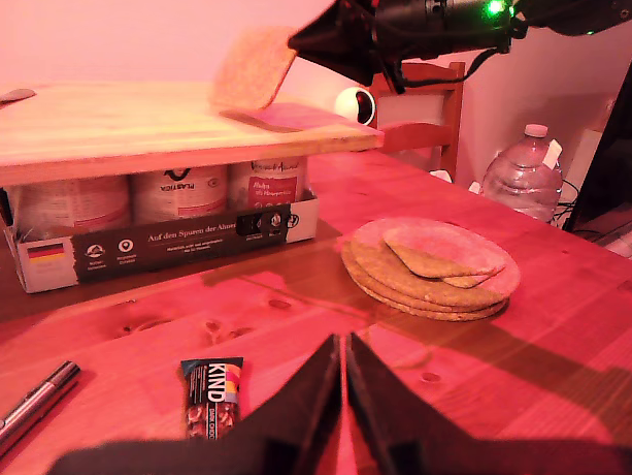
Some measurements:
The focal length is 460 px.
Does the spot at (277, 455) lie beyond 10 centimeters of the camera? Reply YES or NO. NO
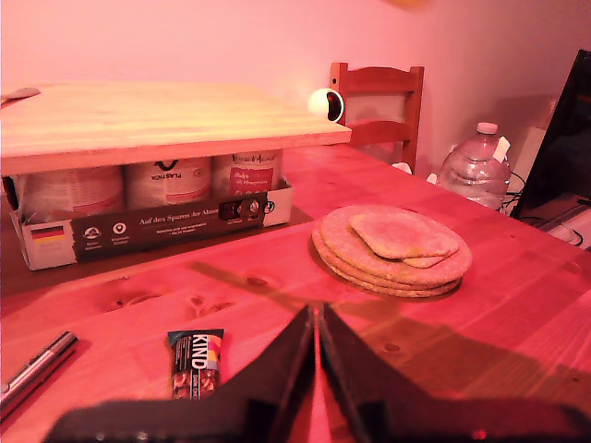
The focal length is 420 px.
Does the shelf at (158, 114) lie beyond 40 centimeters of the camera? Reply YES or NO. YES
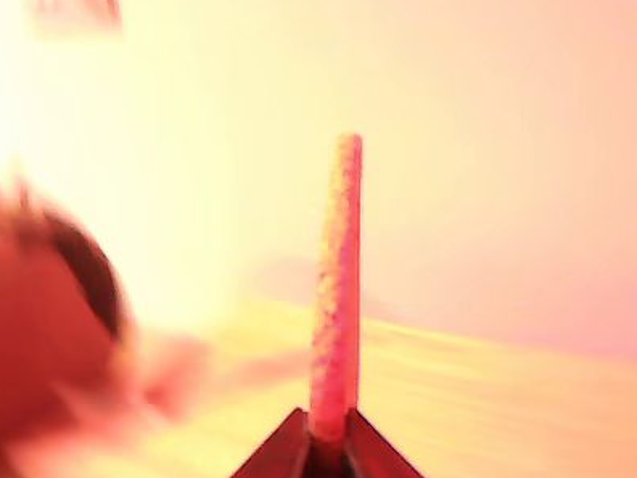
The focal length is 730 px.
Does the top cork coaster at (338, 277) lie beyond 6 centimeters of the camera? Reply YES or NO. YES
